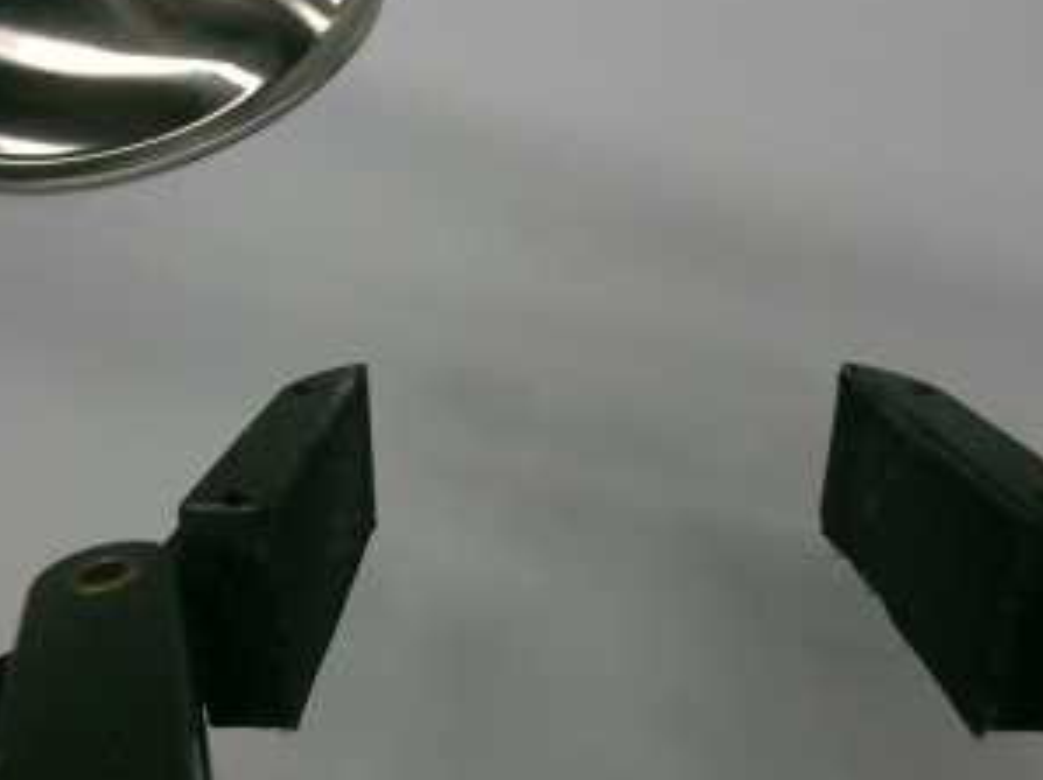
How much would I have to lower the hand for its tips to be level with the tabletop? 1.8 centimetres.
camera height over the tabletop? 11.7 centimetres.
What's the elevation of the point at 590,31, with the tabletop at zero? 0.0 centimetres.
